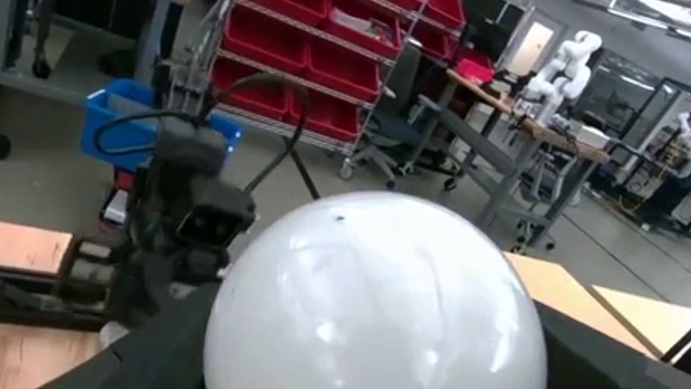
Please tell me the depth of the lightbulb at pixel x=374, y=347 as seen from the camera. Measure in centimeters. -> The lightbulb at pixel x=374, y=347 sits about 7.0 centimeters away.
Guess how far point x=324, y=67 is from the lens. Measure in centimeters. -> The depth is 343.3 centimeters.
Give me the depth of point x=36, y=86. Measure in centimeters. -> Estimated at 210.8 centimeters.
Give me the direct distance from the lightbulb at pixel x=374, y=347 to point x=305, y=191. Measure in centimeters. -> 316.2 centimeters
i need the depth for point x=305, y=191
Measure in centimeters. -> Looks like 322.1 centimeters.
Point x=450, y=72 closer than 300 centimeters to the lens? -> no
